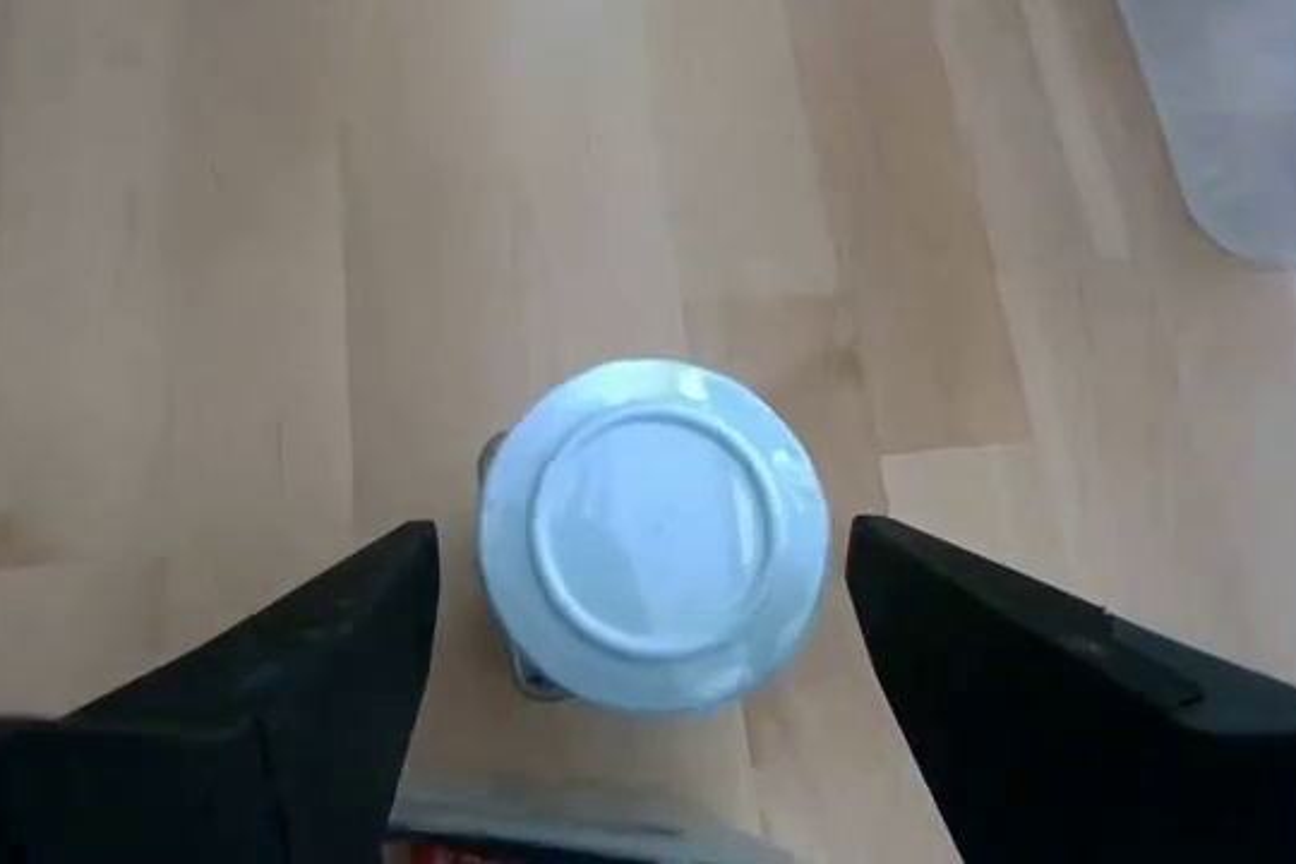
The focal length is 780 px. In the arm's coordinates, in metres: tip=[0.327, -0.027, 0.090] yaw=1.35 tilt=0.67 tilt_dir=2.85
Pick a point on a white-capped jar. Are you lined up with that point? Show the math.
White-capped jar: pixel (654, 534)
Spot straight below the gripper: (637, 559)
Error right in the image: about 0.000 m
Error up in the image: about 0.001 m
Image right, in the arm's axes = (cos(yaw), sin(yaw)) = (cos(1.35), sin(1.35)) = (0.219, 0.976)
Image up, in the arm's axes = (-sin(yaw), cos(yaw)) = (-0.976, 0.219)
Move = error right * image right + error up * image up = 0.000 * (0.219, 0.976) + 0.001 * (-0.976, 0.219) = (-0.001, 0.000) m
Target = tip + move = (0.327, -0.027) + (-0.001, 0.000) = (0.326, -0.027) m
Length of the move = sqrt((-0.001)^2 + 0.000^2) = 0.001 m
Lined up (within 0.02 m)? 0.001 < 0.02, so yes
